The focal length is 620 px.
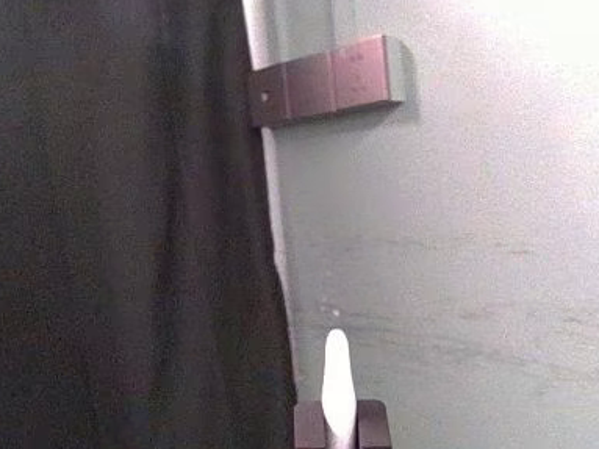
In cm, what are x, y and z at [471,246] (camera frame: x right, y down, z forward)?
(21.8, 2.7, 78.5)

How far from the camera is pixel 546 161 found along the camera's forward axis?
70.6 cm

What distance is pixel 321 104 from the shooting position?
875 millimetres

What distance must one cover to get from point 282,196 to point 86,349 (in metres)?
0.378

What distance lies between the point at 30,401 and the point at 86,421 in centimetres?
9.1

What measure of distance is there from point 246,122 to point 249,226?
0.165 m

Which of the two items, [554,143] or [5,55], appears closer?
[554,143]

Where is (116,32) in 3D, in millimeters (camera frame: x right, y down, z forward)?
(-274, -289, 905)

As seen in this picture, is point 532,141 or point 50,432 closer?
point 532,141

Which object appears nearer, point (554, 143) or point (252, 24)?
point (554, 143)

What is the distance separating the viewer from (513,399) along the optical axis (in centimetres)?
77.1

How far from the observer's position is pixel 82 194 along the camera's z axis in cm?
89.7

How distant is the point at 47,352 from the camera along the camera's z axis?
35.09 inches

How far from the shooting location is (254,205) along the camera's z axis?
3.224 ft

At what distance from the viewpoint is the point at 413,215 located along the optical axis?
0.838 m

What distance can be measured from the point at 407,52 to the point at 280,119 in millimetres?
224

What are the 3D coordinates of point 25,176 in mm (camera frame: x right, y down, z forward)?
(-383, -68, 856)

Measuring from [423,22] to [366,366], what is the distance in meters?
0.495

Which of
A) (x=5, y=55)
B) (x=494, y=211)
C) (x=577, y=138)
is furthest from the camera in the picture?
(x=5, y=55)

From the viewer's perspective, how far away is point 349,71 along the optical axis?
83.3 cm

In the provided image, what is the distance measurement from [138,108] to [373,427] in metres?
0.856

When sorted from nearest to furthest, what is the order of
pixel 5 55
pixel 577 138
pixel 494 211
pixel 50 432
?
pixel 577 138, pixel 494 211, pixel 5 55, pixel 50 432

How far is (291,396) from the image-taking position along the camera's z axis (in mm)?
992
